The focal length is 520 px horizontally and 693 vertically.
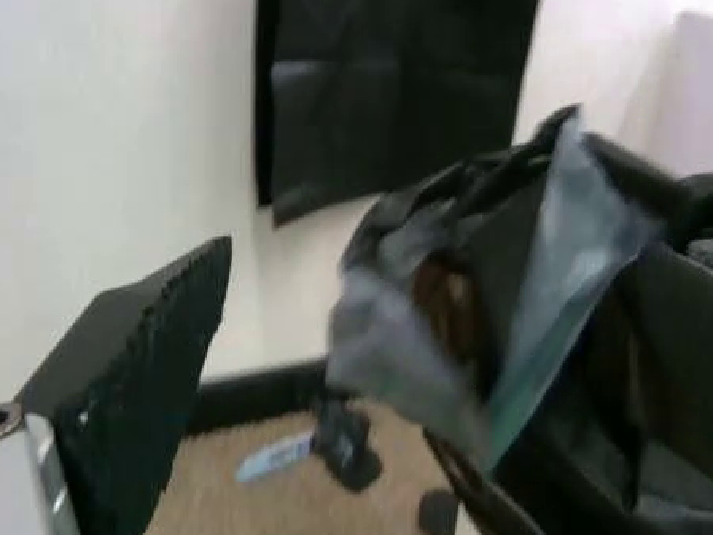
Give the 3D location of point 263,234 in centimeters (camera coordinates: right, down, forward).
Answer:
(-9.6, -2.6, 54.7)

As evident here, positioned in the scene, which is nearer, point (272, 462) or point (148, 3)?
point (148, 3)

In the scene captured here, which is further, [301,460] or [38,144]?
[301,460]

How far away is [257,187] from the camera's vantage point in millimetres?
511

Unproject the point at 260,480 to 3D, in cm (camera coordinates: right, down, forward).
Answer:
(-9.9, 16.4, 54.6)

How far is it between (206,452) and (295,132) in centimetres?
27.2

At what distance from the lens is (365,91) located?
522 millimetres

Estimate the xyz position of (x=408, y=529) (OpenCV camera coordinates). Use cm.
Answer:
(5.4, 20.1, 53.2)

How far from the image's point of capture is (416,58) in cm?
53.3

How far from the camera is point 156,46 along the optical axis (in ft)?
1.449

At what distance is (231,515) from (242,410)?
99 millimetres

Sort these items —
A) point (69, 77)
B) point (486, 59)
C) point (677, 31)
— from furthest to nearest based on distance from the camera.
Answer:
point (677, 31) > point (486, 59) > point (69, 77)

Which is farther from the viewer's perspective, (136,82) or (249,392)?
(249,392)

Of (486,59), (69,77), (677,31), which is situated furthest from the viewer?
(677,31)

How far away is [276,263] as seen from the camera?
566mm

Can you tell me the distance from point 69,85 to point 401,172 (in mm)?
321

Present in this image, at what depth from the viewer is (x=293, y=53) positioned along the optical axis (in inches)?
18.08

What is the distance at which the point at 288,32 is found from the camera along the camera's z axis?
0.451 meters

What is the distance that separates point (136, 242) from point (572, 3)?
53.9cm

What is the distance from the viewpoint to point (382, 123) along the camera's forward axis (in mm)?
548

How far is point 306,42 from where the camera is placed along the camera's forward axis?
0.465m

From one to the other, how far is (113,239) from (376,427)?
1.074 feet

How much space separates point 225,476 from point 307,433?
0.099 metres
